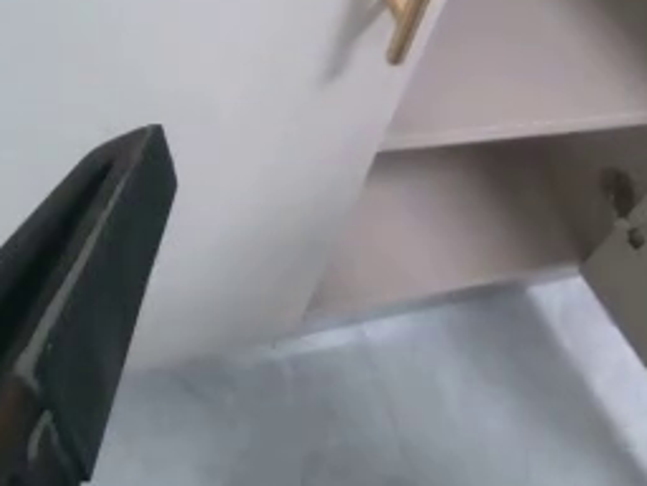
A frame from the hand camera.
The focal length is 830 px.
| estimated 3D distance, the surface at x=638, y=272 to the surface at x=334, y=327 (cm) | 35.2 |
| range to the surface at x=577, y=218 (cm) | 97.0 |
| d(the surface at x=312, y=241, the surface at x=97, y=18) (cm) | 32.4 |
